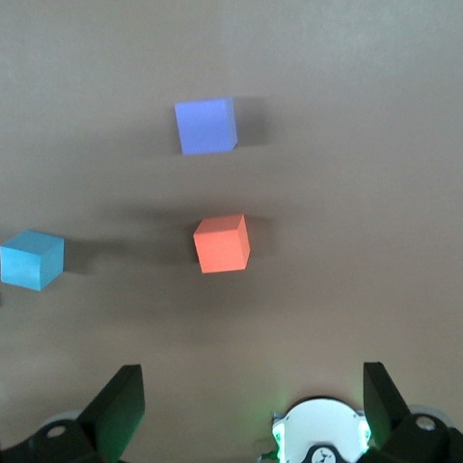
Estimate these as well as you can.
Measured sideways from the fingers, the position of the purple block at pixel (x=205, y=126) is 2.8 inches left.
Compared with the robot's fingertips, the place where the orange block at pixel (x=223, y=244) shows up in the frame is higher.
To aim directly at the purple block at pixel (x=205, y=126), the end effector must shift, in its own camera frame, up.
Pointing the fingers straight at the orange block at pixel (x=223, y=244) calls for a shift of 2.4 inches left and 0.2 inches up.
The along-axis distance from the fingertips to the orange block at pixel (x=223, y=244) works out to 13.5 inches.
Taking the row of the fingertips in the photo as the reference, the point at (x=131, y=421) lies below it.
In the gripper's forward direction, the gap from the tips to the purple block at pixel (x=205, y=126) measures 11.5 inches.
